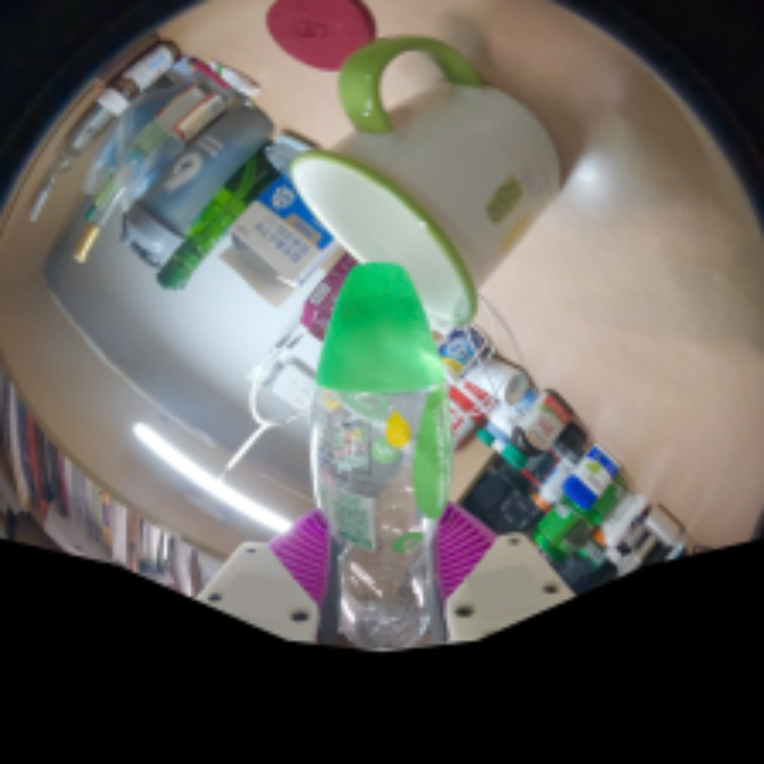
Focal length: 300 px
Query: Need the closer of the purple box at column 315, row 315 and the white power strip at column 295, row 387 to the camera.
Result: the purple box
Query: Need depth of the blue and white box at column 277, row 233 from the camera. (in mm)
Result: about 311 mm
